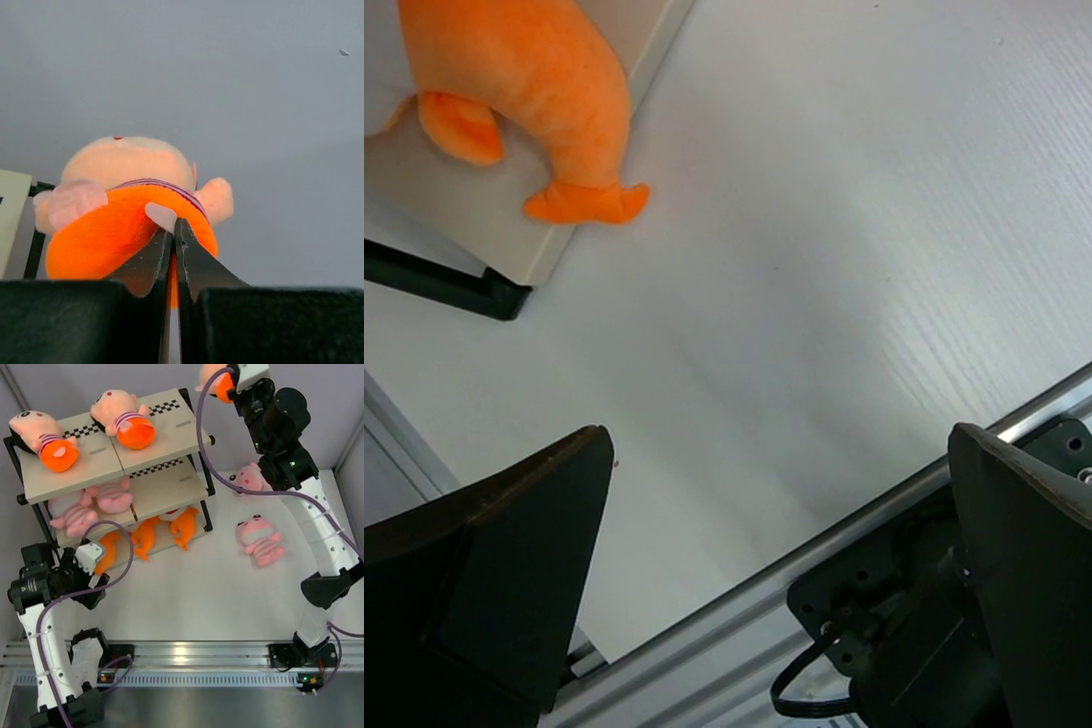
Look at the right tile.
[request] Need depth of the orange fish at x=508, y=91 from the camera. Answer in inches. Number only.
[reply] 10.0
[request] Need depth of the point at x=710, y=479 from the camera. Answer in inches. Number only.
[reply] 14.0
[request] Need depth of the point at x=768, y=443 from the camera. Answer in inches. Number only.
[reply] 13.6
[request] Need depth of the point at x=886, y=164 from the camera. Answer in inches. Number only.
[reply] 12.0
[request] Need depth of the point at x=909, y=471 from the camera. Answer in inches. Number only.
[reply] 13.2
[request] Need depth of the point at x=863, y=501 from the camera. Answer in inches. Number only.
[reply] 13.5
